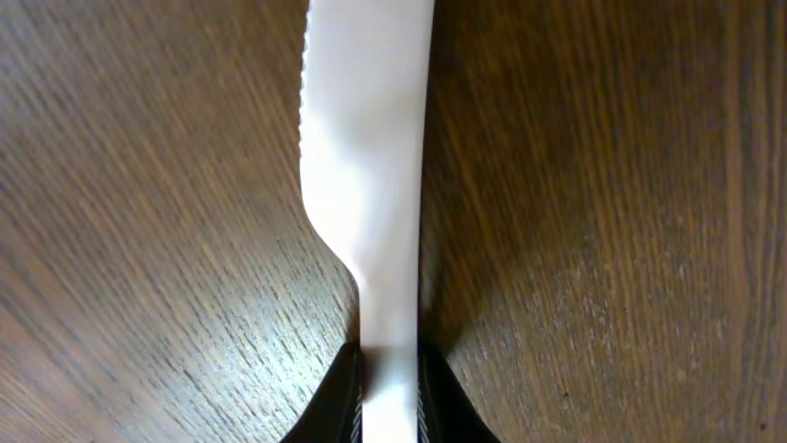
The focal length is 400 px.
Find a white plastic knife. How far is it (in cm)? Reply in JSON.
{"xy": [367, 35], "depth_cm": 6.4}
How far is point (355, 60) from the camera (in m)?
0.066
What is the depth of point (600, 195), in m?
0.075
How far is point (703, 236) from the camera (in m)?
0.078
